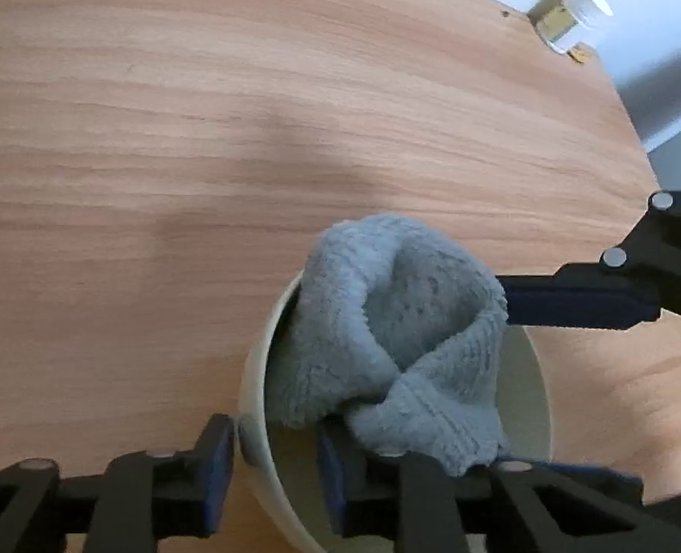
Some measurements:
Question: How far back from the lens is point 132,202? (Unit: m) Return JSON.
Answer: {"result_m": 0.217}

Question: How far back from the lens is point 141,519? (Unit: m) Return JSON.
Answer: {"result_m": 0.073}

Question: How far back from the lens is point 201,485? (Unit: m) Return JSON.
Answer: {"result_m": 0.093}

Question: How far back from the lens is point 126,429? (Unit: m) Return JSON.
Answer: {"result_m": 0.183}

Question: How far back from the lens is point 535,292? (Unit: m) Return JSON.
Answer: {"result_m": 0.165}

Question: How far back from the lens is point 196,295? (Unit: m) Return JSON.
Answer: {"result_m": 0.217}

